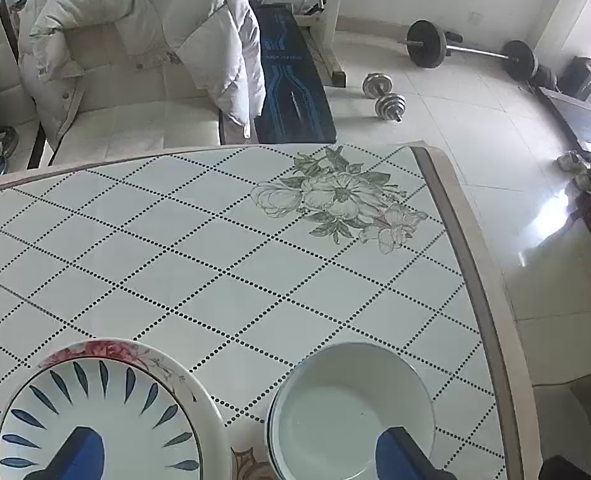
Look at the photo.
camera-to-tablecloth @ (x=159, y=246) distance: 375 mm
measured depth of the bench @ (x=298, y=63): 1492 mm
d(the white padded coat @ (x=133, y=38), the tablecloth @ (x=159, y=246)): 656 mm
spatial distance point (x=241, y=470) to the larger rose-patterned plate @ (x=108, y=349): 152 mm
